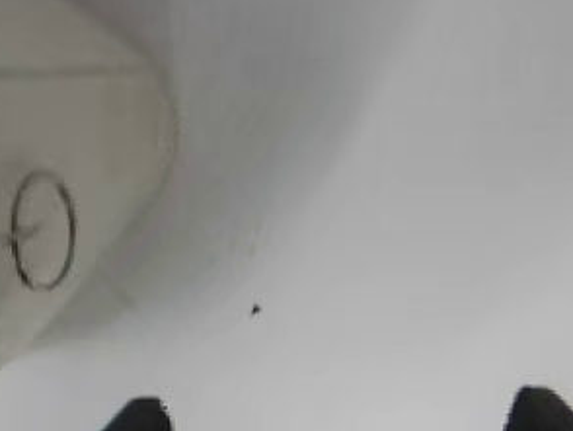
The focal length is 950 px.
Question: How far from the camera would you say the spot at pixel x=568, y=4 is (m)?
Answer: 0.279 metres

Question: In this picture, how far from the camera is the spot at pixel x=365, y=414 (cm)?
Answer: 31.4 centimetres

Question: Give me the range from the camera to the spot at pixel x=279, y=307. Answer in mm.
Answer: 316 millimetres

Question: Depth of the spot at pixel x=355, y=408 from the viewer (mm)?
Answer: 315 millimetres

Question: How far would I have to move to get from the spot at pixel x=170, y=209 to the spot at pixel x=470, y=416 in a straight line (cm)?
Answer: 12.0 centimetres

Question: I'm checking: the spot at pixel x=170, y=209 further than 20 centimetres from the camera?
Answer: yes

